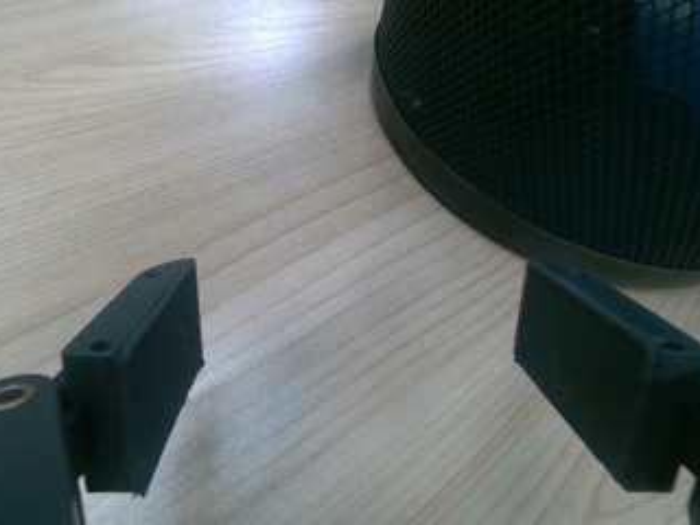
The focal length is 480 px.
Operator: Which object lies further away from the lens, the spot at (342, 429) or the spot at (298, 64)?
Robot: The spot at (298, 64).
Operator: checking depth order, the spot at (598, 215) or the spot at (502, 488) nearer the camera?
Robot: The spot at (502, 488).
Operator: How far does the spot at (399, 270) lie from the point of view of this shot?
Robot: Roughly 0.166 metres.
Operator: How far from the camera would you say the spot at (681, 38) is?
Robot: Roughly 0.125 metres.
